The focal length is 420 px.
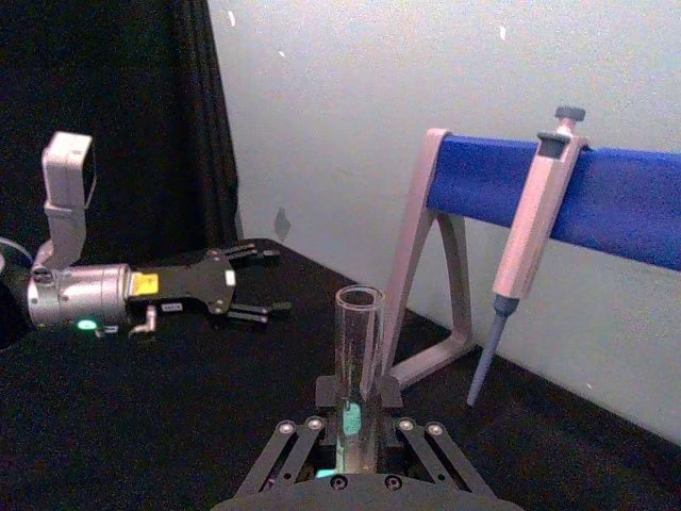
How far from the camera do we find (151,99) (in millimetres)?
895

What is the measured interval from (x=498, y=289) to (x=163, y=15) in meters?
0.909

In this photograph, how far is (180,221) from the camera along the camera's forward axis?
1011 millimetres

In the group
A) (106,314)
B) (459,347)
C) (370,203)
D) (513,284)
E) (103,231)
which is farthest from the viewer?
(103,231)

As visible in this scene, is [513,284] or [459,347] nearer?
[513,284]

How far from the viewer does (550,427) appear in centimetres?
40.4

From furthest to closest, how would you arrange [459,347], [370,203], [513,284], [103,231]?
[103,231], [370,203], [459,347], [513,284]

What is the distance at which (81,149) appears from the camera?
0.951 feet

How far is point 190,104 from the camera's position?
0.924 meters

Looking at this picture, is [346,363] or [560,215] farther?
[560,215]

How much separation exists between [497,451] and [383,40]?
498 millimetres

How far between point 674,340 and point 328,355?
350 mm

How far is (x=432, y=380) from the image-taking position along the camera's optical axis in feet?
1.553

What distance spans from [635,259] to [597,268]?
155mm

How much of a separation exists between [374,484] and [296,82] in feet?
2.361

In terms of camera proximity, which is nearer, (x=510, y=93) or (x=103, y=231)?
(x=510, y=93)

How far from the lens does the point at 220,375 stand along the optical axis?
484 millimetres

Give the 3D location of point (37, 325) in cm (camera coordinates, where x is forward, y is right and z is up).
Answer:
(35.9, -26.0, -6.0)

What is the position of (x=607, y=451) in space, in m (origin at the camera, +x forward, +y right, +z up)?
(0.375, 0.244, -0.177)

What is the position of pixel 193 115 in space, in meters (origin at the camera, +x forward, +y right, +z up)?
(0.928, -0.322, 0.312)

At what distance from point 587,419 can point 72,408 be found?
527 mm

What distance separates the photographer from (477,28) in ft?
1.455

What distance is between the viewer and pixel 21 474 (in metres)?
0.360
